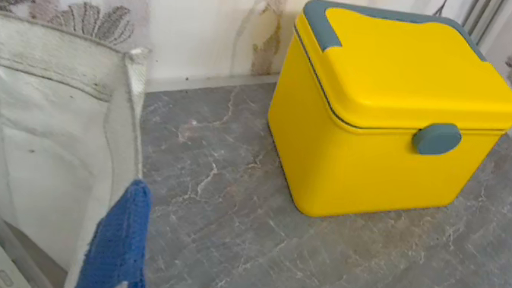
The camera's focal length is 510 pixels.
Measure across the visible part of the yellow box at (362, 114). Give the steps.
Actual size ≈ 23.4 cm
Edges: (272, 101), (501, 134)
Size in the image = sqrt((501 - 272)^2 + (134 - 101)^2) = 231 px
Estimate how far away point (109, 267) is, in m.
0.17
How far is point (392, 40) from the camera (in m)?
0.50
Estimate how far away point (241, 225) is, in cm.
46.0
